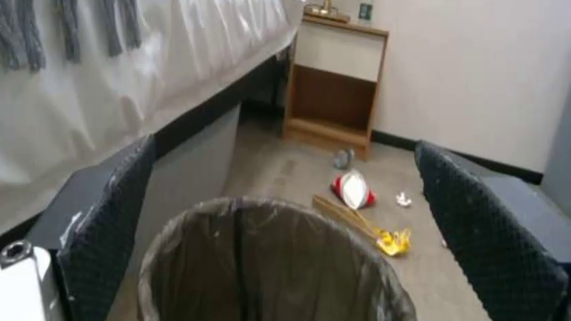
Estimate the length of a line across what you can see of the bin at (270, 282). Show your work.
Physical span ≈ 23.6 cm
Opposite edges: (139, 282), (399, 282)
Span in pixels = 399 - 139 = 260 px
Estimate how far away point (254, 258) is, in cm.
40.8
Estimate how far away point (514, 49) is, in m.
1.380
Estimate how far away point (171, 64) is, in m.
0.532
